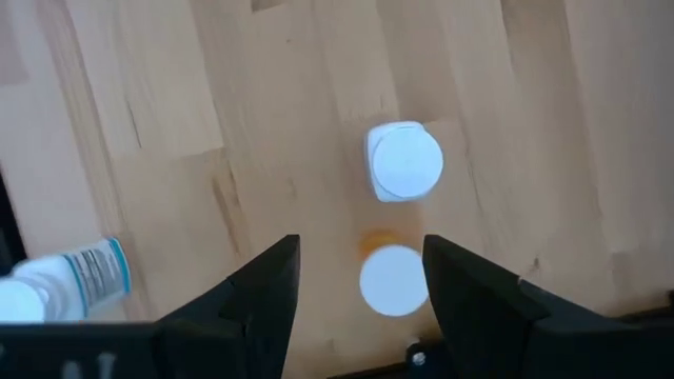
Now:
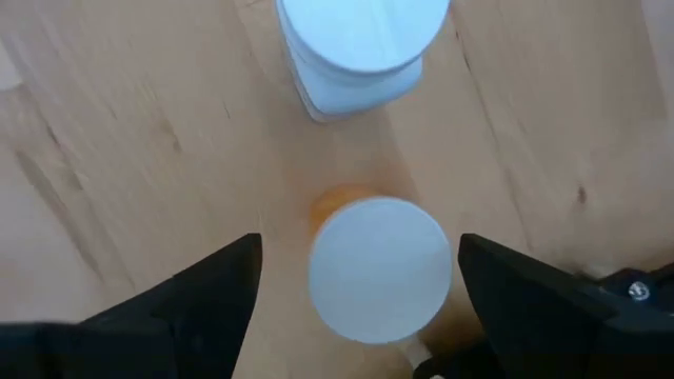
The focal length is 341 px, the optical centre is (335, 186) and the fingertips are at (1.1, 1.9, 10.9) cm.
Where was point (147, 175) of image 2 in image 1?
[276, 205]
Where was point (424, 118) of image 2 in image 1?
[440, 198]
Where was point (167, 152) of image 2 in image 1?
[288, 195]
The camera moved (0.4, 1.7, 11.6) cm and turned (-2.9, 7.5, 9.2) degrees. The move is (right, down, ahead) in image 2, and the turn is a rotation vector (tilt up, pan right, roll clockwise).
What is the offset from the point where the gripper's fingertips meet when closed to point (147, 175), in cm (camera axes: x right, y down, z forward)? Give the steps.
Match in image 1: (276, 205)
Lens distortion: small
Without the rotation = (276, 205) rotated by (2.9, -7.5, -9.2) degrees = (232, 201)
Shift in x = 232 - 147 = 85 px
Pixels from centre = 232 - 335 = -103 px
Depth = (focal length × move right - pixels from centre × move ahead) / shift = (341 × 0.4 - (-103) × 11.6) / 85 = (136.4 - (-1194.8)) / 85 = 1331.2 / 85 = 15.7 cm
Right of the camera = (x - centre x) × depth / focal length = (147 - 335) × 15.7 / 341 = -8.7 cm
Down from the camera = (y - centre y) × depth / focal length = (175 - 186) × 15.7 / 341 = -0.5 cm
Offset = (right, down, depth) - fingertips = (-8.7, -0.5, 15.7) - (1.1, 1.9, 10.9) = (-9.8, -2.4, 4.8) cm
Between the fingers? no
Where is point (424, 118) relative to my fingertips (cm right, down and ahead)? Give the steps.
Match in image 1: (440, 198)
Lens distortion: small
Without the rotation = (440, 198) rotated by (2.9, -7.5, -9.2) degrees = (392, 168)
Shift in y = 168 - 118 = 50 px
Pixels from centre = 168 - 186 = -18 px
Depth = (focal length × move down - pixels from centre × move ahead) / shift = (341 × 1.7 - (-18) × 11.6) / 50 = (579.7 - (-208.8)) / 50 = 788.5 / 50 = 15.8 cm
Right of the camera = (x - centre x) × depth / focal length = (424 - 335) × 15.8 / 341 = 4.1 cm
Down from the camera = (y - centre y) × depth / focal length = (118 - 186) × 15.8 / 341 = -3.2 cm
Offset = (right, down, depth) - fingertips = (4.1, -3.2, 15.8) - (1.1, 1.9, 10.9) = (3.0, -5.1, 4.9) cm
Between the fingers? no
